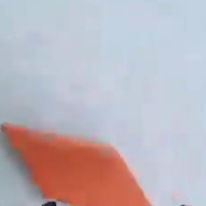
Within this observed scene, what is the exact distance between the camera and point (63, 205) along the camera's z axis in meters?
0.18

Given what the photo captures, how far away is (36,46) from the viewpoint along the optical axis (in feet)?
0.60

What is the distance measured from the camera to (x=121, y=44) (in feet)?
0.61

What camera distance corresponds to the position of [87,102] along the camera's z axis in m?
0.18

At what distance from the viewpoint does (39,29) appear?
0.601 ft

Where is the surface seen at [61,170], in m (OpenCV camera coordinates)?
(-0.019, 0.030, 0.182)

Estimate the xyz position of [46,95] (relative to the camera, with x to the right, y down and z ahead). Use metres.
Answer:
(-0.025, -0.003, 0.183)

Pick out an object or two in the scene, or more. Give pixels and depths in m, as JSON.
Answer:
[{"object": "orange parallelogram", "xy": [80, 170], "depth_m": 0.182}]

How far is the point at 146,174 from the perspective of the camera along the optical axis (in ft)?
0.60

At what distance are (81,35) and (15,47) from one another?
0.03m

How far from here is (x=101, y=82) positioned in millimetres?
185

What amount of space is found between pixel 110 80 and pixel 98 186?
0.05 meters

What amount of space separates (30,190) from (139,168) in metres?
0.05

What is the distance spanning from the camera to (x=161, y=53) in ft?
0.61

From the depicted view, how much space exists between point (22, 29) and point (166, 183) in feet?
0.31
